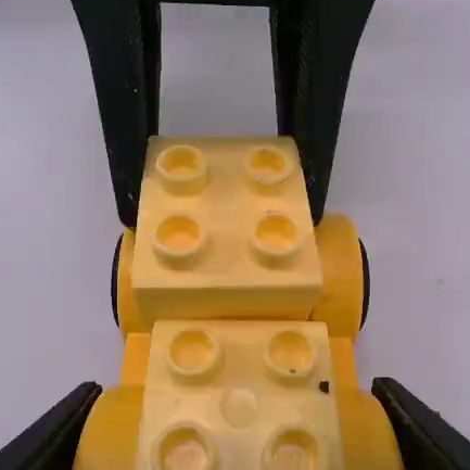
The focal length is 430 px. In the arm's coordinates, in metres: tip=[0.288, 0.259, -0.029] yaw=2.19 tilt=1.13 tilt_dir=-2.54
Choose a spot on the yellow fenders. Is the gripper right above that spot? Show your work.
Yellow fenders: pixel (105, 452)
Spot straight below the gripper: (241, 405)
Gap right in the image ≈ -0.023 m
Gap up in the image ≈ -0.015 m
Image right, in the arm's axes = (cos(yaw), sin(yaw)) = (cos(2.19), sin(2.19)) = (-0.580, 0.814)
Image up, in the arm's axes = (-sin(yaw), cos(yaw)) = (-0.814, -0.580)
Move = gap right × image right + gap up × image up = -0.023 × (-0.580, 0.814) + (-0.015) × (-0.814, -0.580) = (0.026, -0.010) m
Goal = tip + move = (0.288, 0.259) + (0.026, -0.010) = (0.314, 0.249) m
Length of the move = √(0.026² + (-0.010)²) = 0.028 m
Lined up (within 0.02 m)? 0.028 ≥ 0.02, so no
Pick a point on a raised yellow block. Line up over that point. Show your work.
Raised yellow block: pixel (227, 294)
Spot straight below the gripper: (241, 405)
Gap right in the image ≈ -0.004 m
Gap up in the image ≈ 0.009 m
Image right, in the arm's axes = (cos(yaw), sin(yaw)) = (cos(2.19), sin(2.19)) = (-0.580, 0.814)
Image up, in the arm's axes = (-sin(yaw), cos(yaw)) = (-0.814, -0.580)
Move = gap right × image right + gap up × image up = -0.004 × (-0.580, 0.814) + 0.009 × (-0.814, -0.580) = (-0.005, -0.008) m
Goal = tip + move = (0.288, 0.259) + (-0.005, -0.008) = (0.283, 0.251) m
Length of the move = √((-0.005)² + (-0.008)²) = 0.009 m
Lined up before moving (within 0.02 m)? 0.009 < 0.02, so yes
